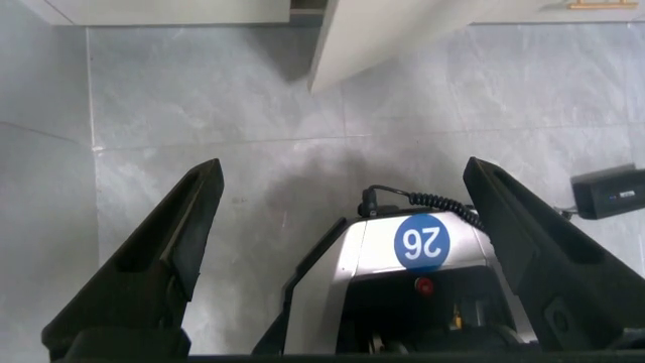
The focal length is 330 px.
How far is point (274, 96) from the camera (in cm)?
74.8
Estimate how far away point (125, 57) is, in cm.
70.7
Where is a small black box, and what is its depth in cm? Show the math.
Position in the image: (608, 192)
Opposite edges: (607, 172), (615, 214)
Size in pixels = √((615 − 607)² + (214 − 172)²) = 43 px
Actual size ≈ 11.2 cm
Depth = focal length × actual size ÷ size in pixels = 330 × 11.2 ÷ 43 = 86.0 cm
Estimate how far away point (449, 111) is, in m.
0.807
